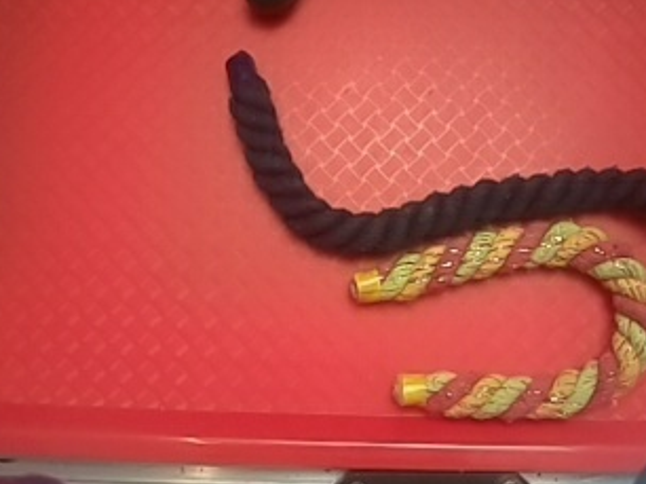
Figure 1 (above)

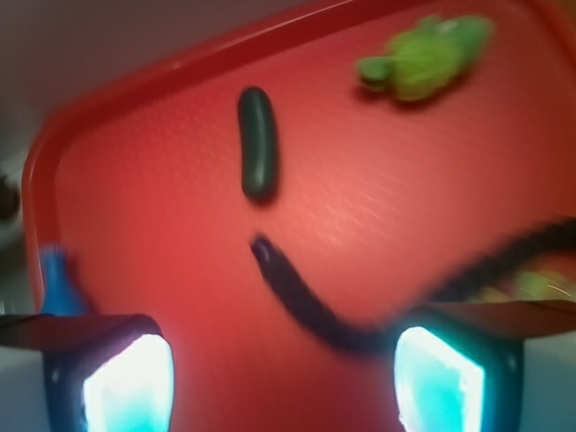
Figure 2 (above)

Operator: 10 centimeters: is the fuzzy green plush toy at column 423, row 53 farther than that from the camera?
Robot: yes
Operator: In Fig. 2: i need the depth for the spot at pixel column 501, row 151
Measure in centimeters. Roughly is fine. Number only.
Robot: 19
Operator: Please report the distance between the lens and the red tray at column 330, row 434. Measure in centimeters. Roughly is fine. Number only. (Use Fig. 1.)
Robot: 27
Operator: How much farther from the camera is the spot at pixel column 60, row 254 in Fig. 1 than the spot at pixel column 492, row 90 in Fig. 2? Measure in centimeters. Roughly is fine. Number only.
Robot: 10
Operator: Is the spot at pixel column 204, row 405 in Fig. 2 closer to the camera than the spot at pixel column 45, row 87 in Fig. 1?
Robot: yes
